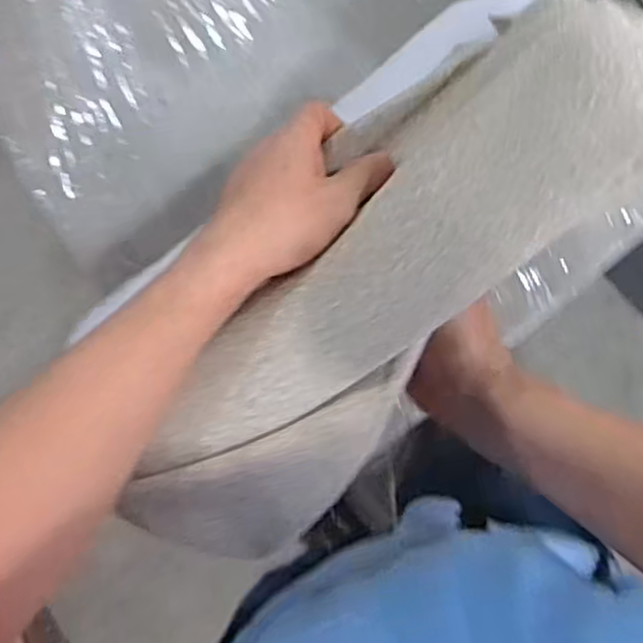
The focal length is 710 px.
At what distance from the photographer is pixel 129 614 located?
148.9 cm

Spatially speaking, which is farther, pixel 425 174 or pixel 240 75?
pixel 240 75

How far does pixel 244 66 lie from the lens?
723 mm

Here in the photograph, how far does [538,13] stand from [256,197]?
219 millimetres

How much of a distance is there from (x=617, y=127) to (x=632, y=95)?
2.3 centimetres

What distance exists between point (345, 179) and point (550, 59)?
14.1 cm

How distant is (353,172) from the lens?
43.4 cm

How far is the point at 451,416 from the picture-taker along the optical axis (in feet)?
1.59

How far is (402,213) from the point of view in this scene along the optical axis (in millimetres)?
402

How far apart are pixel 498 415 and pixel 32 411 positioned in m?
0.27

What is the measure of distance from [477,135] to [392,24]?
0.38m

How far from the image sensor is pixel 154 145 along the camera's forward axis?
723 mm

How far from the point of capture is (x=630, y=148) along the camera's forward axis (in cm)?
38.9

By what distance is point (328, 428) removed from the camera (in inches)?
16.39

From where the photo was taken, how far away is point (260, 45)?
28.57 inches

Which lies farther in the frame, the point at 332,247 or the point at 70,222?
the point at 70,222

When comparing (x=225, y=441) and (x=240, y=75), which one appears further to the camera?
(x=240, y=75)

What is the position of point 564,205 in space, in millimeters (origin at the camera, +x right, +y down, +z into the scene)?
(137, -69, 397)

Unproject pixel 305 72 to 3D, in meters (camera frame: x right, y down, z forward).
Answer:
(-0.018, -0.269, 0.716)

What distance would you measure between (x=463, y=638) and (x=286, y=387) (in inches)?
5.79

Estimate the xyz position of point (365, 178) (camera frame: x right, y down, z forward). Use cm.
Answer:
(2.7, -9.2, 43.2)
